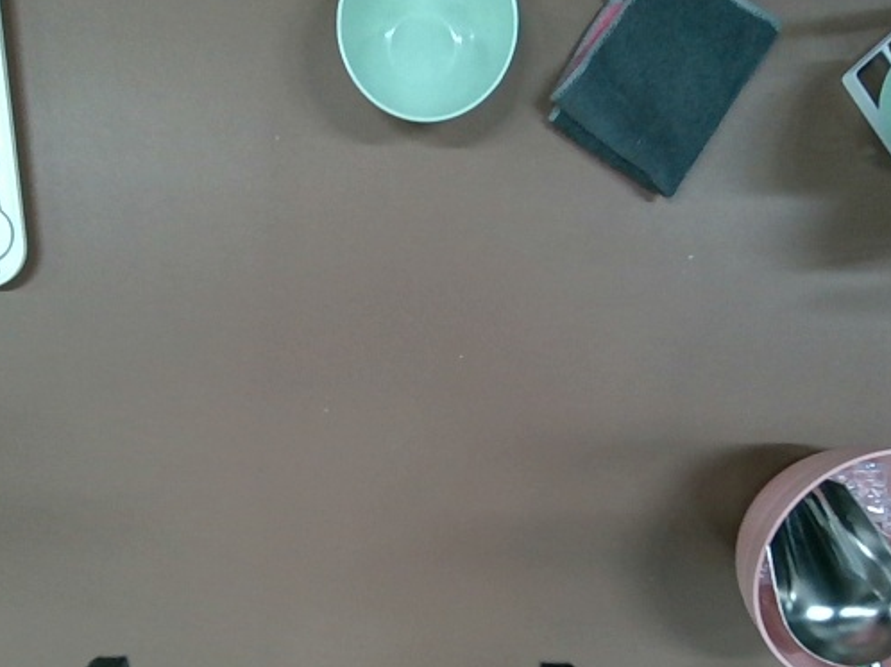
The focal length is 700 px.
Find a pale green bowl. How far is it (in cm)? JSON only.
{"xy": [426, 58], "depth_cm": 49.7}
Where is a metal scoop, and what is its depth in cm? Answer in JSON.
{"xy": [848, 598], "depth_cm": 53.0}
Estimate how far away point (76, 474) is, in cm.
58.0
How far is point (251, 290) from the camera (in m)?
0.545
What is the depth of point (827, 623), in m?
0.533
